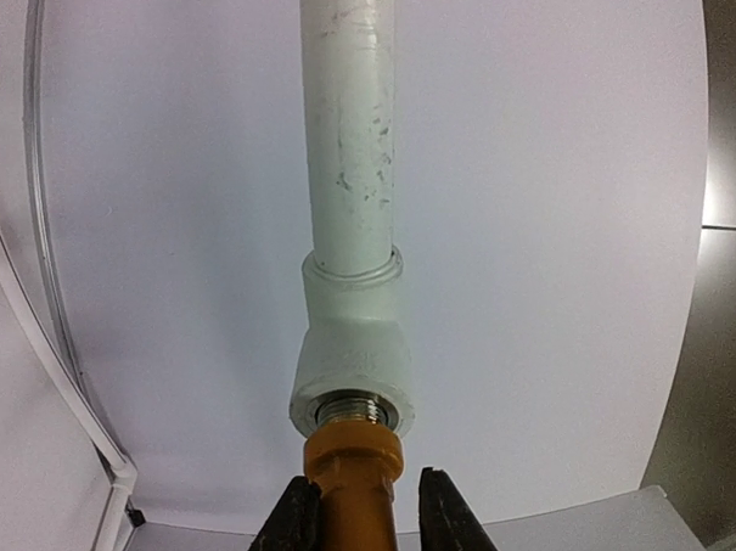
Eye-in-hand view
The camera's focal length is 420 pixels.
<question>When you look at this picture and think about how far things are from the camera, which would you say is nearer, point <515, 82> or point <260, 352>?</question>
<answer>Point <515, 82>, it seems.</answer>
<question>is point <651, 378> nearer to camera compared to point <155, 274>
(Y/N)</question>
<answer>N</answer>
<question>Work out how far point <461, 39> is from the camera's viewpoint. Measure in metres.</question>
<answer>Its depth is about 0.417 metres.</answer>
